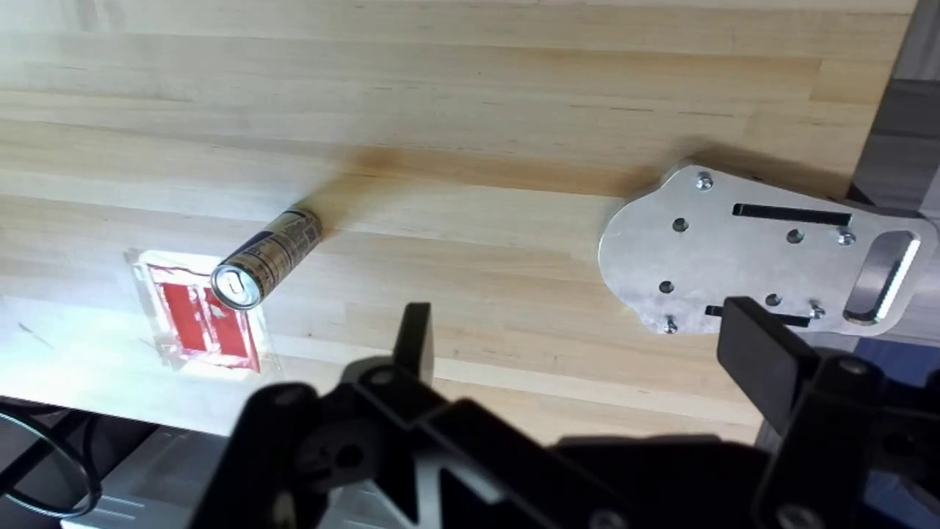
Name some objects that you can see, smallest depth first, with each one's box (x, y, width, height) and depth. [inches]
1. silver metal plate: [599, 164, 341, 172], 20.7 in
2. red square marker: [148, 264, 112, 109], 29.2 in

